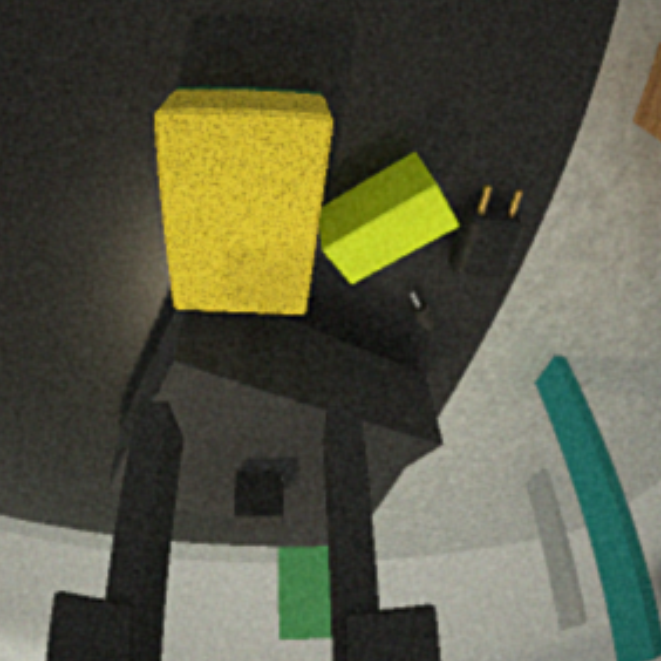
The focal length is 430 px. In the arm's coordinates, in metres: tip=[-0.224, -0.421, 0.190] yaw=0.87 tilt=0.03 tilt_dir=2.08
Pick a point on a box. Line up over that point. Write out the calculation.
Box: pixel (275, 409)
Going straight down, the gripper lands at: (260, 228)
Offset right in the picture ≈ 0.003 m
Offset up in the picture ≈ -0.102 m
Picture right, in the arm's axes = (cos(yaw), sin(yaw)) = (cos(0.87), sin(0.87)) = (0.645, 0.764)
Picture up, in the arm's axes = (-sin(yaw), cos(yaw)) = (-0.764, 0.645)
Move = offset right · picture right + offset up · picture up = 0.003 · (0.645, 0.764) + (-0.102) · (-0.764, 0.645) = (0.080, -0.063) m
Target = tip + move = (-0.224, -0.421) + (0.080, -0.063) = (-0.144, -0.484) m
Distance to move = √(0.080² + (-0.063)²) = 0.102 m
Lined up before moving (within 0.02 m)? 0.102 ≥ 0.02, so no
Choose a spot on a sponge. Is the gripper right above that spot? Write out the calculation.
Sponge: pixel (242, 195)
Going straight down, the gripper lands at: (260, 228)
Offset right in the picture ≈ -0.006 m
Offset up in the picture ≈ 0.015 m
Picture right, in the arm's axes = (cos(yaw), sin(yaw)) = (cos(0.87), sin(0.87)) = (0.645, 0.764)
Picture up, in the arm's axes = (-sin(yaw), cos(yaw)) = (-0.764, 0.645)
Move = offset right · picture right + offset up · picture up = -0.006 · (0.645, 0.764) + 0.015 · (-0.764, 0.645) = (-0.015, 0.005) m
Target = tip + move = (-0.224, -0.421) + (-0.015, 0.005) = (-0.239, -0.416) m
Distance to move = √((-0.015)² + 0.005²) = 0.016 m
Lined up (within 0.02 m)? 0.016 < 0.02, so yes
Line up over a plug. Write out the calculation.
Plug: pixel (486, 237)
Going straight down, the gripper lands at: (260, 228)
Offset right in the picture ≈ 0.116 m
Offset up in the picture ≈ -0.017 m
Picture right, in the arm's axes = (cos(yaw), sin(yaw)) = (cos(0.87), sin(0.87)) = (0.645, 0.764)
Picture up, in the arm's axes = (-sin(yaw), cos(yaw)) = (-0.764, 0.645)
Move = offset right · picture right + offset up · picture up = 0.116 · (0.645, 0.764) + (-0.017) · (-0.764, 0.645) = (0.088, 0.078) m
Target = tip + move = (-0.224, -0.421) + (0.088, 0.078) = (-0.136, -0.343) m
Distance to move = √(0.088² + 0.078²) = 0.118 m
Lined up before moving (within 0.02 m)? 0.118 ≥ 0.02, so no
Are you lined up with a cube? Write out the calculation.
Cube: pixel (259, 500)
Going straight down, the gripper lands at: (260, 228)
Offset right in the picture ≈ -0.010 m
Offset up in the picture ≈ -0.185 m
Picture right, in the arm's axes = (cos(yaw), sin(yaw)) = (cos(0.87), sin(0.87)) = (0.645, 0.764)
Picture up, in the arm's axes = (-sin(yaw), cos(yaw)) = (-0.764, 0.645)
Move = offset right · picture right + offset up · picture up = -0.010 · (0.645, 0.764) + (-0.185) · (-0.764, 0.645) = (0.135, -0.127) m
Target = tip + move = (-0.224, -0.421) + (0.135, -0.127) = (-0.089, -0.548) m
Distance to move = √(0.135² + (-0.127)²) = 0.185 m
Lined up (within 0.02 m)? 0.185 ≥ 0.02, so no
